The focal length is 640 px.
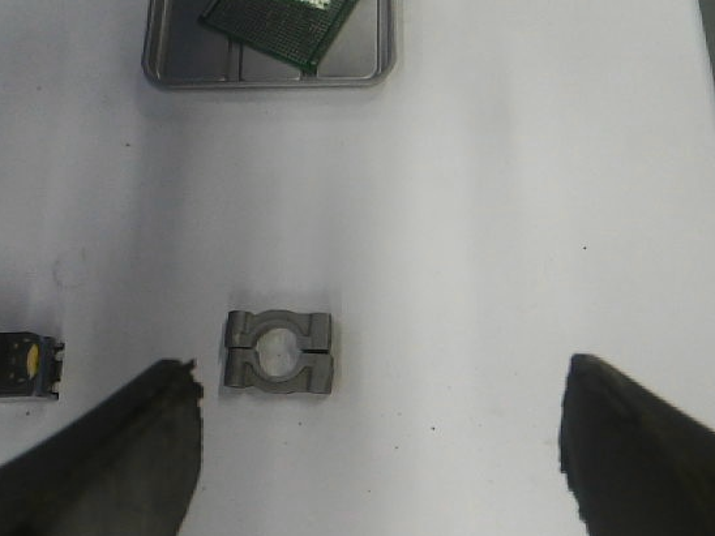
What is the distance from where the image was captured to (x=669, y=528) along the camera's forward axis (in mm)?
85

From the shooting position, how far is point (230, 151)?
14.18 inches

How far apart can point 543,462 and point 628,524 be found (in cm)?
22.1

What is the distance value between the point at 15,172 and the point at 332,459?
0.774 ft

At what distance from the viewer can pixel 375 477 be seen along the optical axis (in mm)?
307

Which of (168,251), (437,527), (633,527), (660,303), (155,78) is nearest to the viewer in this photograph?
(633,527)

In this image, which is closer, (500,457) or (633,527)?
(633,527)

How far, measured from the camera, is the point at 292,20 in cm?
37.7

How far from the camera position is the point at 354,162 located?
35.4 cm

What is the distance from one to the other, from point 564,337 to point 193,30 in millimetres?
273

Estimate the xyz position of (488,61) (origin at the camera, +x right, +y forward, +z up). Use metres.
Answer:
(0.076, 0.367, 0.119)

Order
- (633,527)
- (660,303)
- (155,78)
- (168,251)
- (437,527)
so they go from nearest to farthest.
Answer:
(633,527) < (437,527) < (660,303) < (168,251) < (155,78)

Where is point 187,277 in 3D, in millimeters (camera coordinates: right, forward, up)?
(-90, 341, -5)

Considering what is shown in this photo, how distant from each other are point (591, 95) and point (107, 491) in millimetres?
342

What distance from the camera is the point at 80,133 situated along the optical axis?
1.207 feet

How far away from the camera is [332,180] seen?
0.352 meters

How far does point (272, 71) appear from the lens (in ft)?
1.214

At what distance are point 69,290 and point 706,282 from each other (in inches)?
12.92

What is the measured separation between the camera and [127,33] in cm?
38.6

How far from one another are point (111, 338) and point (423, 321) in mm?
160

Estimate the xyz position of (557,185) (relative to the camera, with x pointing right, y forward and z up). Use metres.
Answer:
(0.108, 0.343, 0.044)

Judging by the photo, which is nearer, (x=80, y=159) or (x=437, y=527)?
(x=437, y=527)
